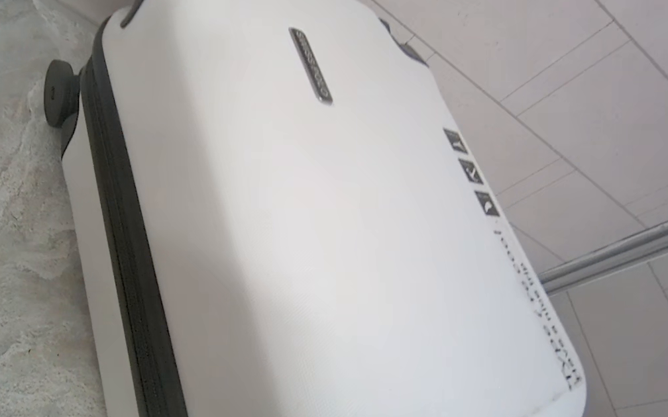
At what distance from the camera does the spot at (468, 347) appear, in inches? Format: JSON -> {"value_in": 10.3}
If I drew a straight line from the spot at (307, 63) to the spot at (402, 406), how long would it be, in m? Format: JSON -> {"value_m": 0.190}
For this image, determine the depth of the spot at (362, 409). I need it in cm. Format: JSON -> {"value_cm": 18.4}
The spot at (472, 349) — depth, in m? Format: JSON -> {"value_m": 0.263}
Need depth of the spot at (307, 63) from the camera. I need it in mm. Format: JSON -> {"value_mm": 288}
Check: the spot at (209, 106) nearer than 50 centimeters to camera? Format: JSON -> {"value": true}
